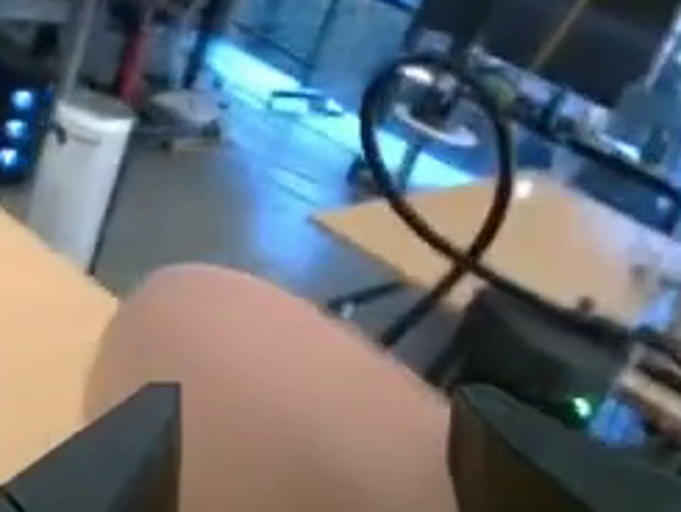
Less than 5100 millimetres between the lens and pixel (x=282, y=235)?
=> yes
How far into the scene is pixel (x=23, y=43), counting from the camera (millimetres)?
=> Close to 3378 millimetres.
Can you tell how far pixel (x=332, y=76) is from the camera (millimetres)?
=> About 5097 millimetres from the camera.
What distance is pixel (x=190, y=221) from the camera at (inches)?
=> 145.0 inches.
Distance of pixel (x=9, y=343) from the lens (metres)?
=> Looks like 1.124 metres.
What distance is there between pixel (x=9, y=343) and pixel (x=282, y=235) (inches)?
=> About 110.9 inches, straight-line.
